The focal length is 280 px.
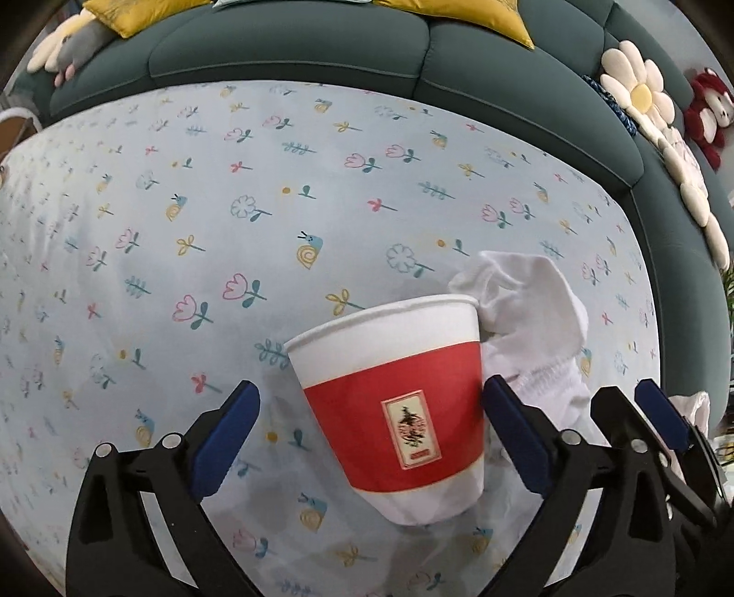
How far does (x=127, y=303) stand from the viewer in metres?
0.12

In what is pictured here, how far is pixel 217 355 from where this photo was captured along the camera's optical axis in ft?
0.40

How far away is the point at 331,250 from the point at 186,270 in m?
0.08

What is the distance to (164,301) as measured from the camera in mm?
124

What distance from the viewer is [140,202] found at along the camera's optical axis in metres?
0.14

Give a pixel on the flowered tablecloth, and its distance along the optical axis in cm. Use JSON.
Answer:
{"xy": [230, 221], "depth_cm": 14.4}

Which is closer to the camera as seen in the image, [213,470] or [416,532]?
[213,470]

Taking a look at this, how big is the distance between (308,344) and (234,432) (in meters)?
0.04

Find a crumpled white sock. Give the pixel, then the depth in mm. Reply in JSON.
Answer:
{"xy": [528, 312], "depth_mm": 123}

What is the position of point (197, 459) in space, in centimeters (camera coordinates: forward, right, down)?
(6.0, -4.9, 4.6)

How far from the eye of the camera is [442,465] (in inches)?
3.64

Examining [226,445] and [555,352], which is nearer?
[226,445]

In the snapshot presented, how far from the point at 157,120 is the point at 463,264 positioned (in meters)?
0.29

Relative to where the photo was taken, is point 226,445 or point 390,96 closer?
point 226,445

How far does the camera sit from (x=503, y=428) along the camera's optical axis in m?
0.09

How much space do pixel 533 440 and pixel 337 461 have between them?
0.283ft

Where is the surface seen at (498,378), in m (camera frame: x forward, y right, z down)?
(0.099, 0.051, 0.031)

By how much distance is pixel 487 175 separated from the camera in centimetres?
18.5

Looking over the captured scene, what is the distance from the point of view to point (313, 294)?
0.14 m
